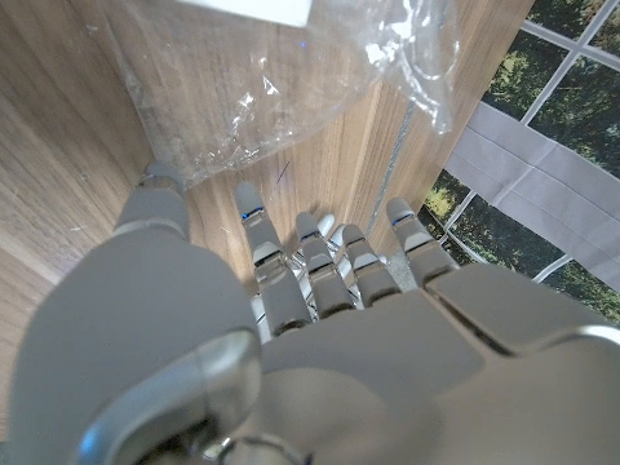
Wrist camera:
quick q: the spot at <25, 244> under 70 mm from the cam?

no

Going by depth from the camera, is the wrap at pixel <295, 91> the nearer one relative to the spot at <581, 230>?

yes

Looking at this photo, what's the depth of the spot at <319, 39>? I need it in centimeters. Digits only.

19.0

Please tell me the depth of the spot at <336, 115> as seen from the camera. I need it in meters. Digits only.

0.255

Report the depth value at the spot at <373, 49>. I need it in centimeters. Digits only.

23.5

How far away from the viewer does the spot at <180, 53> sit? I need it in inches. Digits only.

5.3

